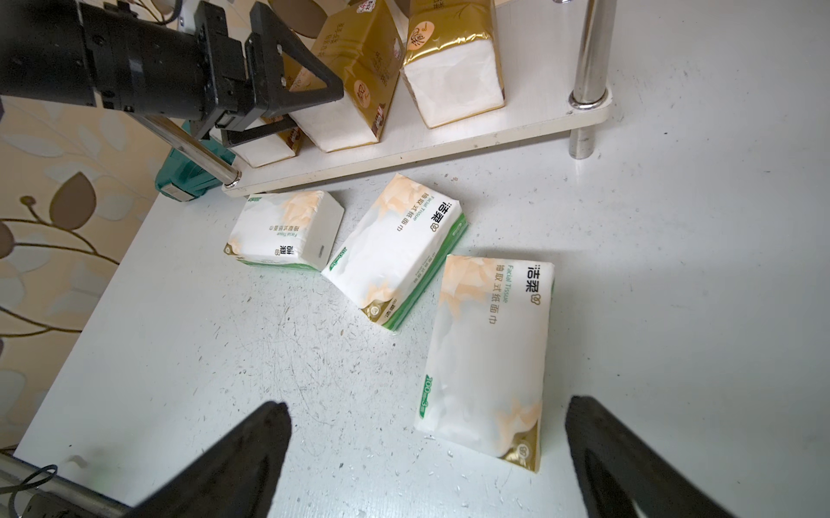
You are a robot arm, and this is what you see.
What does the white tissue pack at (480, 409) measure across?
8.5 cm
